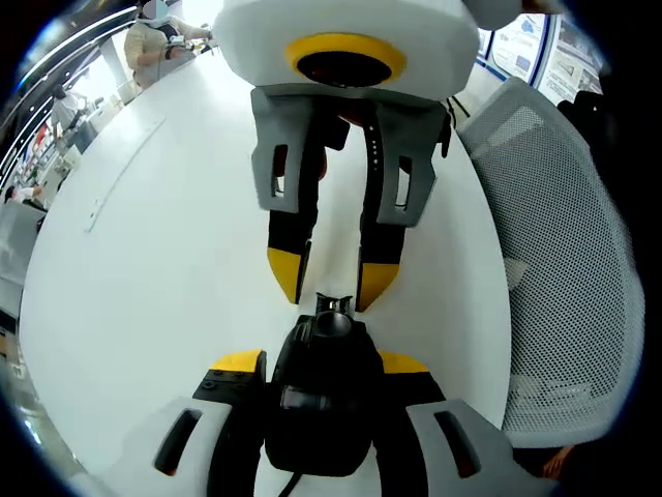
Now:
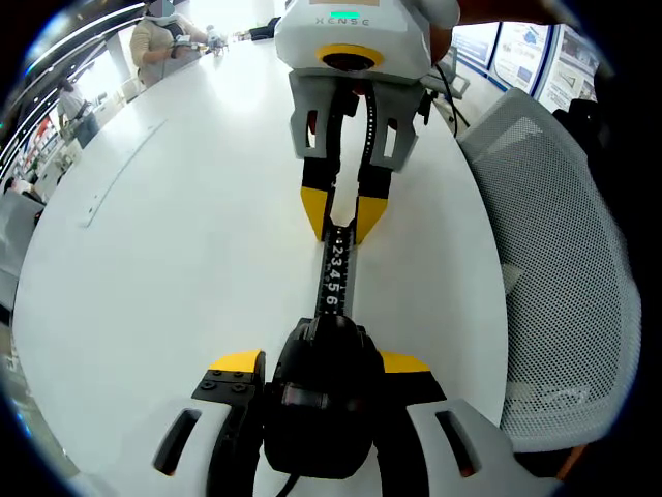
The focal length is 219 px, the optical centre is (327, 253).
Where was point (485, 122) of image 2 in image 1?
[485, 113]
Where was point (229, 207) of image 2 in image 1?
[227, 208]
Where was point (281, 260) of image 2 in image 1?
hidden
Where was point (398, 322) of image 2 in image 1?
[398, 319]
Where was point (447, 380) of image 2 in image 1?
[446, 381]
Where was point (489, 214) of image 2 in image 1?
[491, 206]
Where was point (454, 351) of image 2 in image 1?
[456, 348]
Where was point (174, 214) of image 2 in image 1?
[173, 217]
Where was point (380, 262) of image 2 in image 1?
hidden
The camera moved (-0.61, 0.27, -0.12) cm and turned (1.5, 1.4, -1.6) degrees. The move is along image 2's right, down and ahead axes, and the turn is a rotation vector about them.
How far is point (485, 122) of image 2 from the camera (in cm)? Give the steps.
Match in image 1: (485, 113)
Lens distortion: too large to triangulate
Estimated depth ≈ 22.3 cm
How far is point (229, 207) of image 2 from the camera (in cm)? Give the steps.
Match in image 1: (227, 208)
Lens distortion: too large to triangulate
Estimated depth ≈ 20.7 cm
